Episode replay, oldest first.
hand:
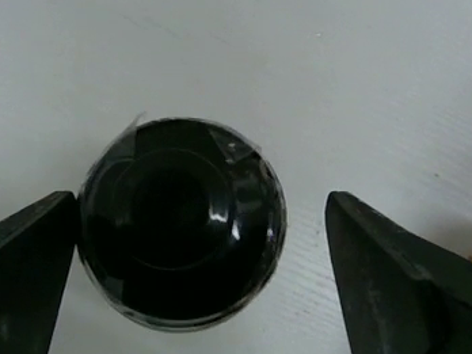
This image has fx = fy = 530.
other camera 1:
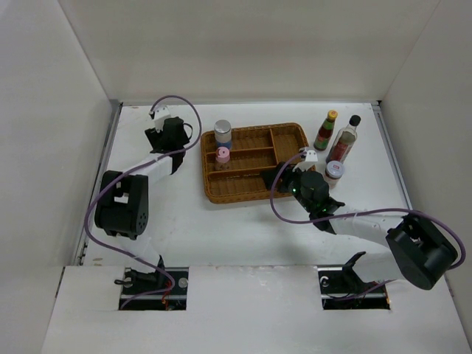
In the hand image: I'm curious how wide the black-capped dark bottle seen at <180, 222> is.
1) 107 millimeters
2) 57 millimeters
2)
